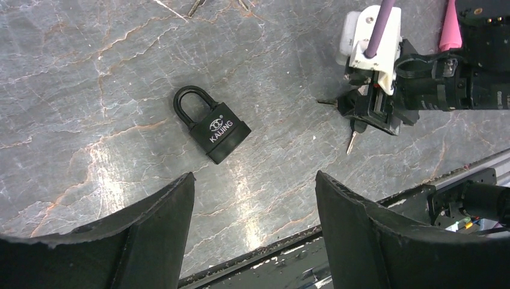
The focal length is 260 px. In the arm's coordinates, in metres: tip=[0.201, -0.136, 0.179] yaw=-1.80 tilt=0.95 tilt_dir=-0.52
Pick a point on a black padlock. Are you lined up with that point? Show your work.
Black padlock: at (220, 132)
Where the gripper would land if it went straight down: (202, 163)
Offset right in the picture ≈ 0.014 m
Offset up in the picture ≈ 0.035 m
Picture right, in the arm's axes = (cos(yaw), sin(yaw)) = (cos(-1.80), sin(-1.80)) = (-0.227, -0.974)
Picture up, in the arm's axes = (-sin(yaw), cos(yaw)) = (0.974, -0.227)
Move = offset right × picture right + offset up × picture up = 0.014 × (-0.227, -0.974) + 0.035 × (0.974, -0.227) = (0.031, -0.022) m
Goal = tip + move = (0.201, -0.136) + (0.031, -0.022) = (0.232, -0.158) m
Length of the move = √(0.031² + (-0.022)²) = 0.038 m
Lined up (within 0.02 m)? 0.038 ≥ 0.02, so no
